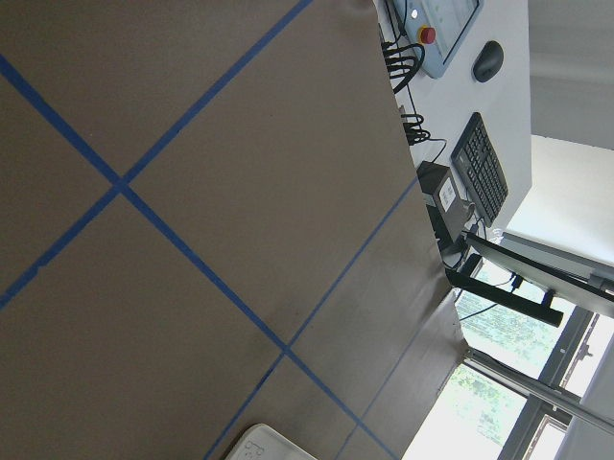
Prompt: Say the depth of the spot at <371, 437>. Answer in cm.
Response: ~107.5 cm.

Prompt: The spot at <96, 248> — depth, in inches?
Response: ~17.3 in.

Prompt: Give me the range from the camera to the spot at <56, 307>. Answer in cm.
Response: ~42.8 cm.

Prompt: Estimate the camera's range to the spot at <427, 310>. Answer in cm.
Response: ~106.7 cm.

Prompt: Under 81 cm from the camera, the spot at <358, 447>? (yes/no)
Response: No.

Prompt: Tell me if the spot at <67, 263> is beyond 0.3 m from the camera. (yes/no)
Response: Yes.

